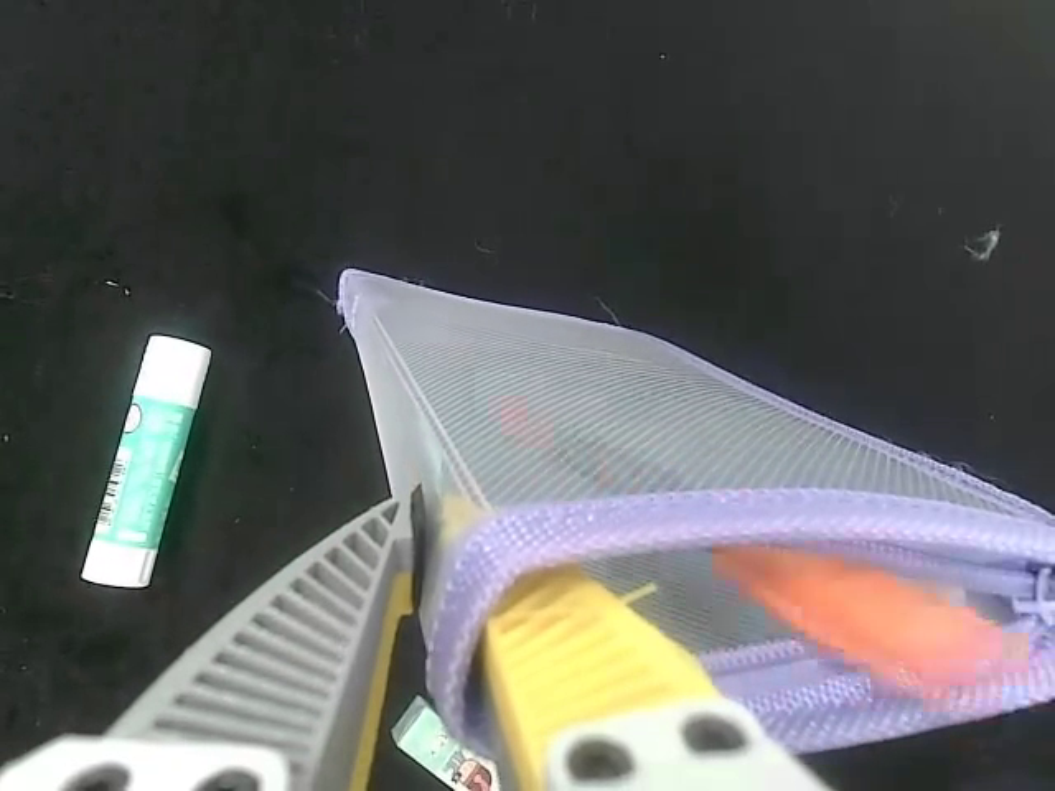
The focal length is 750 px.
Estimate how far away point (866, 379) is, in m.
0.334
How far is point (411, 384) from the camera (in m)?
0.180
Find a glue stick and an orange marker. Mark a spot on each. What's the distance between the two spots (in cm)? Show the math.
Glue stick: pixel (150, 462), depth ≈ 24.8 cm
Orange marker: pixel (858, 605), depth ≈ 13.0 cm
Offset across the image ≈ 17.9 cm
Depth offset = 24.8 - 13.0 = 11.8 cm
Total distance = √(offset across the image² + depth offset²) = √(17.9² + 11.8²) = 21.4 cm
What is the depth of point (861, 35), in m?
0.344
